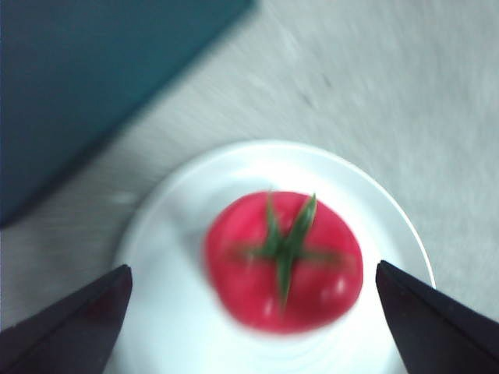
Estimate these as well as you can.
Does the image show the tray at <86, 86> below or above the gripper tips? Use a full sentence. In the image, the tray at <86, 86> is above the gripper tips.
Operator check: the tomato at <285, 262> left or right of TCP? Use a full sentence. The lateral correction needed for the tomato at <285, 262> is to the right.
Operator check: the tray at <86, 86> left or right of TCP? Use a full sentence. The lateral correction needed for the tray at <86, 86> is to the left.
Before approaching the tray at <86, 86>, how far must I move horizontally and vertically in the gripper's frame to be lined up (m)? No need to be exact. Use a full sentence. The sideways and vertical offset from the gripper's axis to the tray at <86, 86> is 0.12 meters to the left and 0.05 meters up.
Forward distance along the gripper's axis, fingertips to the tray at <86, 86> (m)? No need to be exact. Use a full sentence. Along where the gripper points, the separation between its tips and the tray at <86, 86> is 0.14 meters.
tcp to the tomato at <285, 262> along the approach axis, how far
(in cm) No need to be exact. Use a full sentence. Ignoring sideways offset, the tomato at <285, 262> is ahead of the fingertips along the gripper's pointing direction by 4 centimeters.
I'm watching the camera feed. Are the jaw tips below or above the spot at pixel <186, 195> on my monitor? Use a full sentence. In the 2D image, the jaw tips are below the spot at pixel <186, 195>.
